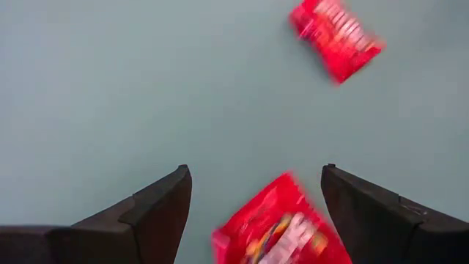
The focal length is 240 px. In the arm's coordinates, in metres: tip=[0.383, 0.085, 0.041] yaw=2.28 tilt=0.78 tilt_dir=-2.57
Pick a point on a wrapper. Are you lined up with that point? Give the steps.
Wrapper: at (282, 231)
Spot straight below the gripper: (242, 195)
Offset right in the picture ~ 0.022 m
Offset up in the picture ~ -0.022 m
Picture right, in the arm's axes = (cos(yaw), sin(yaw)) = (cos(2.28), sin(2.28)) = (-0.651, 0.759)
Picture up, in the arm's axes = (-sin(yaw), cos(yaw)) = (-0.759, -0.651)
Move = offset right * picture right + offset up * picture up = 0.022 * (-0.651, 0.759) + (-0.022) * (-0.759, -0.651) = (0.002, 0.031) m
New position = tip + move = (0.383, 0.085) + (0.002, 0.031) = (0.385, 0.116) m
Length of the move = sqrt(0.002**2 + 0.031**2) = 0.031 m
Lined up (within 0.02 m)? 0.031 >= 0.02, so no
